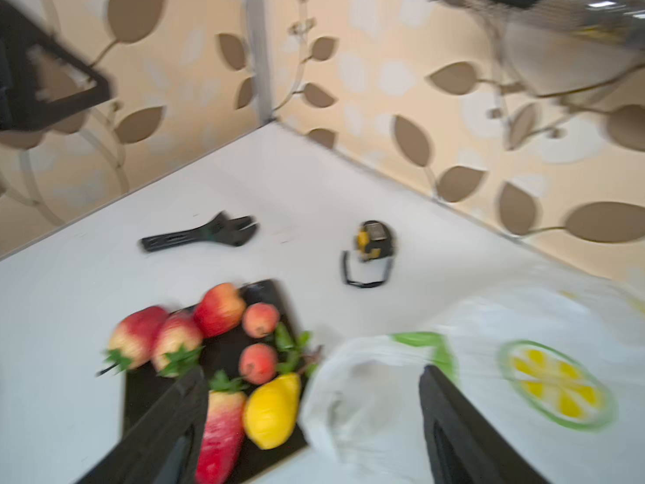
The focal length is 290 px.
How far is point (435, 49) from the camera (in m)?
0.493
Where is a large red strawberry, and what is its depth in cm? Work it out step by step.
Position in the image: (137, 330)
Opposite edges: (116, 327), (153, 344)
Apparent size = √((153 − 116)² + (344 − 327)²) = 41 px
Real size ≈ 4.8 cm
Distance from the camera = focal length × real size ÷ apparent size = 290 × 4.8 ÷ 41 = 34.0 cm
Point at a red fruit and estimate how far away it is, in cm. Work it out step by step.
Position in the image: (218, 312)
Opposite edges: (207, 291), (230, 329)
Apparent size = √((230 − 207)² + (329 − 291)²) = 44 px
Real size ≈ 5.4 cm
Distance from the camera = focal length × real size ÷ apparent size = 290 × 5.4 ÷ 44 = 35.6 cm
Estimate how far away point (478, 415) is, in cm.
7.3
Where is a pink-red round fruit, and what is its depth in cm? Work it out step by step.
Position in the image: (259, 359)
Opposite edges: (239, 361), (275, 366)
Apparent size = √((275 − 239)² + (366 − 361)²) = 36 px
Real size ≈ 4.2 cm
Distance from the camera = focal length × real size ÷ apparent size = 290 × 4.2 ÷ 36 = 33.8 cm
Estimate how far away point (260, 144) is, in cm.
73.7
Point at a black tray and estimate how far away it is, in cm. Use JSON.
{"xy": [145, 386], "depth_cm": 33.9}
